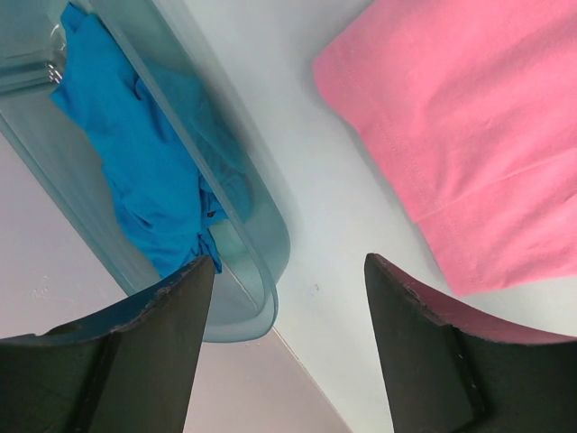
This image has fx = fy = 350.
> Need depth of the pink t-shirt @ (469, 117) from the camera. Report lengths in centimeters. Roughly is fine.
20
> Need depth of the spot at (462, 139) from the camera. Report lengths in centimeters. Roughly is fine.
20
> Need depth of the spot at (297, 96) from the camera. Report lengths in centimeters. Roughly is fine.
25
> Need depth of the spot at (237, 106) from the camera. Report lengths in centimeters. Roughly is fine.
29
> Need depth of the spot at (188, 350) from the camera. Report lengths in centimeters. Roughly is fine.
11
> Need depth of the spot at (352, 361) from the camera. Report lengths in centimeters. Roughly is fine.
38
